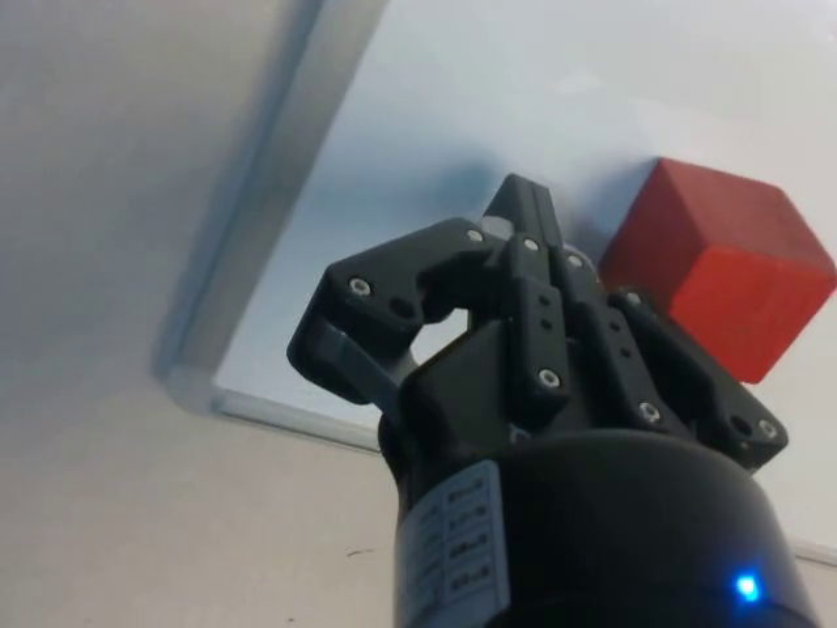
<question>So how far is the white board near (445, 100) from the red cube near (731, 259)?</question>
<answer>9.8 centimeters</answer>
